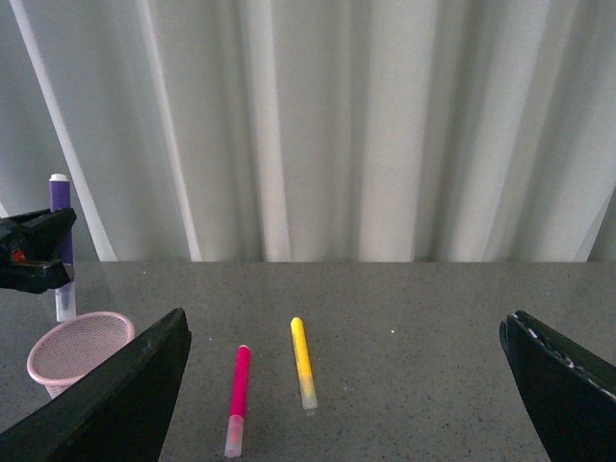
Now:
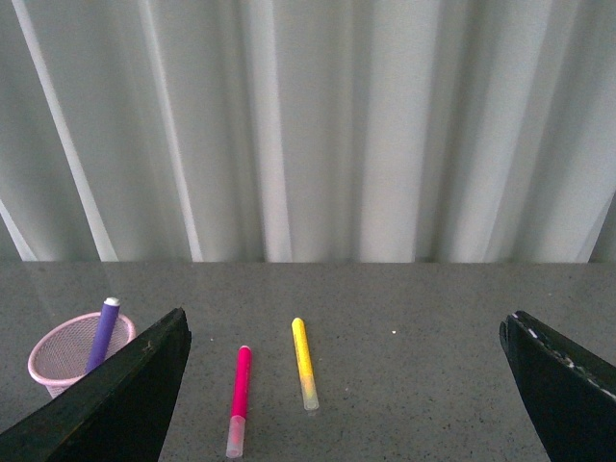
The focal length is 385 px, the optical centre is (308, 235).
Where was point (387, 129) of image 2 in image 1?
[385, 128]
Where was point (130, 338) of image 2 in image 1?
[129, 338]
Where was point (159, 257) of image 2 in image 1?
[158, 257]
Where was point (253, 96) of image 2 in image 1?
[251, 96]
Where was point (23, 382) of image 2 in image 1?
[22, 382]
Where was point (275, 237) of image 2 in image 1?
[274, 236]
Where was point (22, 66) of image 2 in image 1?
[20, 67]
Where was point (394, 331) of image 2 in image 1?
[392, 330]
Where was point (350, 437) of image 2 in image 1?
[349, 436]
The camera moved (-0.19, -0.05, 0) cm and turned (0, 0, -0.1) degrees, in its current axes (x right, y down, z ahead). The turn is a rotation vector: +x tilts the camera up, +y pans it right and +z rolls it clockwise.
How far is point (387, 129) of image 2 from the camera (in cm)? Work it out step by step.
Match in image 1: (385, 128)
Lens distortion: small
With the camera's turn undone = (385, 128) rotated by (0, 0, 0.1) degrees = (385, 128)
Shift in x = 385 - 387 = -2 px, too small to triangulate
Depth by eye ≈ 53.8 cm
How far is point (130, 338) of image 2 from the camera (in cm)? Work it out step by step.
Match in image 1: (129, 338)
Lens distortion: small
With the camera's turn undone = (129, 338) rotated by (0, 0, 0.1) degrees = (129, 338)
Shift in x = 129 - 130 = -1 px, too small to triangulate
Depth by eye ≈ 35.5 cm
